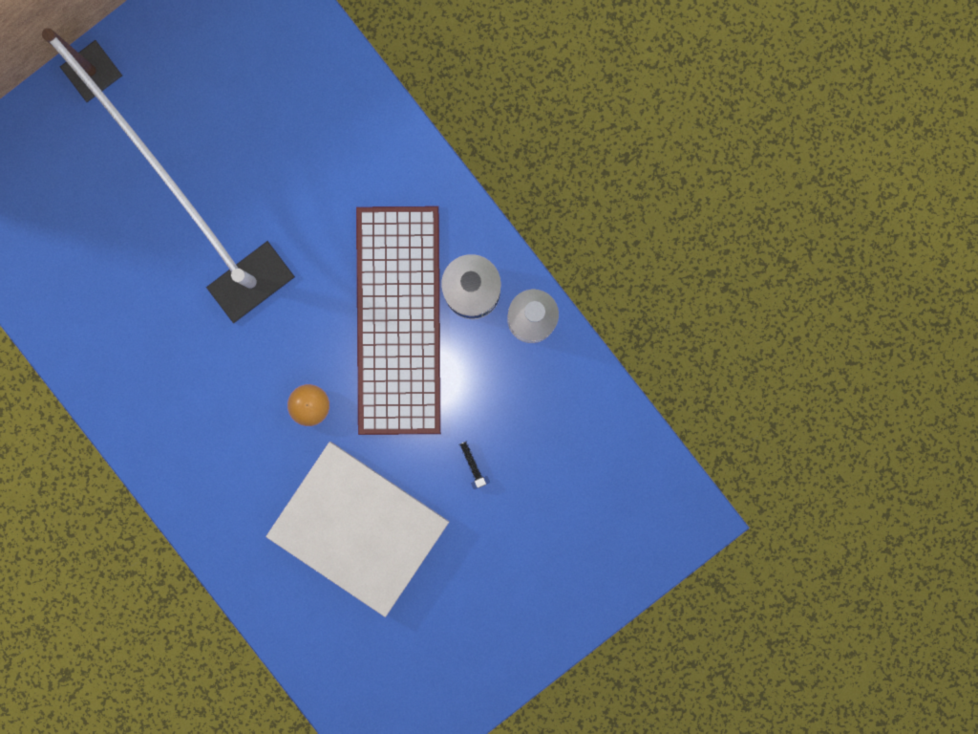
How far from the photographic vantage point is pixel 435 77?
4.62 m

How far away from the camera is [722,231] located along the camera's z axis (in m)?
4.62

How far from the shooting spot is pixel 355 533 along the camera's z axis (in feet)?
12.88

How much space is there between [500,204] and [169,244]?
83.7 centimetres

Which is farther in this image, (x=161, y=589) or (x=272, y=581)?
(x=161, y=589)

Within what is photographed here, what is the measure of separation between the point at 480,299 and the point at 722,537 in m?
0.59

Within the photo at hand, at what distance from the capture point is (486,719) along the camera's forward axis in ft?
12.99

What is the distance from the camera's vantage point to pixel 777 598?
4604mm

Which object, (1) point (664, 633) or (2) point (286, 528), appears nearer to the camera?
(2) point (286, 528)

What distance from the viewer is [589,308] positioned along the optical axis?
461.4 cm

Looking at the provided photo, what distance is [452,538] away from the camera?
396.5 cm

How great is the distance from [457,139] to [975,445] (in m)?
1.10

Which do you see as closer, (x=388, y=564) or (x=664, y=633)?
(x=388, y=564)

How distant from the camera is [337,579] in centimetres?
392.5

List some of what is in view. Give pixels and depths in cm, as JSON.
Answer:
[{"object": "keyboard", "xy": [398, 320], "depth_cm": 395.7}, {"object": "bottle", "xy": [471, 287], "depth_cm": 366.1}]

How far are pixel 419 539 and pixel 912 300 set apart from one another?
1185 mm

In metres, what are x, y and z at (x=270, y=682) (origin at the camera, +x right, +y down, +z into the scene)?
(-0.398, 0.576, 4.602)

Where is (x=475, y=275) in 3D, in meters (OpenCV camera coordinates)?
(-0.020, -0.132, 3.661)
